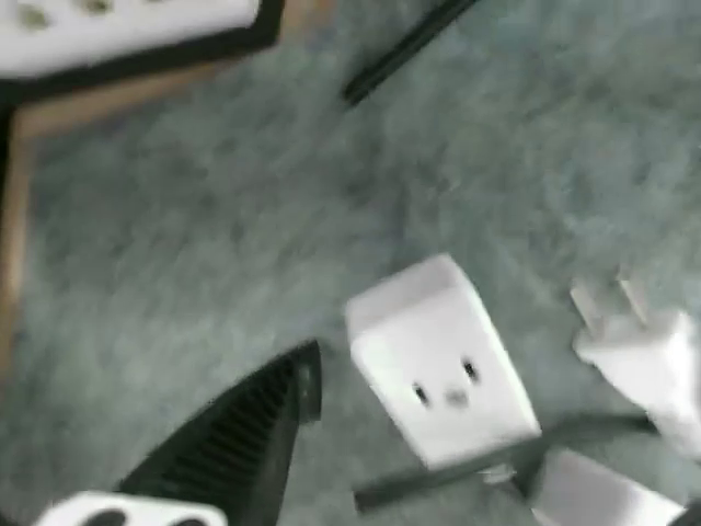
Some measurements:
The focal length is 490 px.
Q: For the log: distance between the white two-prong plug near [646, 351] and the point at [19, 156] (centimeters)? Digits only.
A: 14.7
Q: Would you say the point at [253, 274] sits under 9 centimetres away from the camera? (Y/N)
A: N
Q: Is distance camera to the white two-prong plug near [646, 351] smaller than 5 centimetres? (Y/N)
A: N
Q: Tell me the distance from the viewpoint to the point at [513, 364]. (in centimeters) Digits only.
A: 13.8
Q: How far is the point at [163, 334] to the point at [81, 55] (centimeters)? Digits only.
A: 6.5
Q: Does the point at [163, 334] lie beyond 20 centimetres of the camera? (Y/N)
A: N
